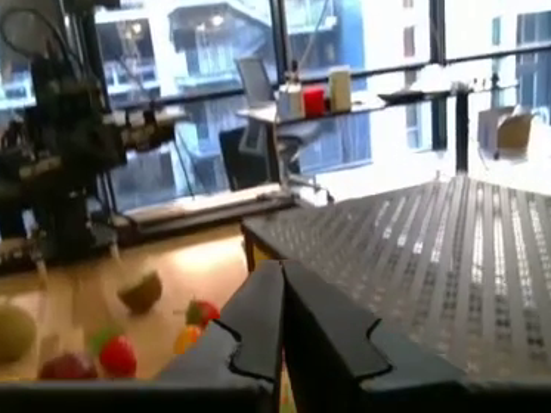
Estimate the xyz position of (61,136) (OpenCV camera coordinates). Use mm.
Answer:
(-252, -82, 545)

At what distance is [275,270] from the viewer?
0.099 metres

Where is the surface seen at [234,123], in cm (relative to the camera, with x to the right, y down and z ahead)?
(-33.0, -65.8, 375.7)

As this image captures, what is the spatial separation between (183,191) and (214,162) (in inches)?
13.10

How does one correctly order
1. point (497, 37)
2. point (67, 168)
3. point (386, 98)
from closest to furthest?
point (67, 168) < point (386, 98) < point (497, 37)

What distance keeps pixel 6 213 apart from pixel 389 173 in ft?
11.501

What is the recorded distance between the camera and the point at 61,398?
0.034m

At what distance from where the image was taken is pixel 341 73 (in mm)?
2595

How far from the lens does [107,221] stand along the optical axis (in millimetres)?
772

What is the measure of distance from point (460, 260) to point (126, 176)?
3.522 metres

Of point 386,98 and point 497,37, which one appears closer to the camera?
point 386,98

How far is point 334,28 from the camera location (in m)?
3.835

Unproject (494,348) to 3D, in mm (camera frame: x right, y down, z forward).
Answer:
(88, 57, 201)

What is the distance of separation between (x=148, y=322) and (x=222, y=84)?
3.334 metres

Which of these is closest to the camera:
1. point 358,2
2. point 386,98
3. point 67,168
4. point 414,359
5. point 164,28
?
point 414,359

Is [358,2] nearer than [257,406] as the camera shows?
No

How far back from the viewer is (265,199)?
2.861 feet

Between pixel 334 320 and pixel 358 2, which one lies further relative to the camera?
pixel 358 2

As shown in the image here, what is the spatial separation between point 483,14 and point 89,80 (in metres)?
4.481

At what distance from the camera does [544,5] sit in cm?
445.2

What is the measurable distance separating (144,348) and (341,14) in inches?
149.87

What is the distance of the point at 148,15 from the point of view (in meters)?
3.348

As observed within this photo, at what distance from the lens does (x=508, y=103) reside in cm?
443.2
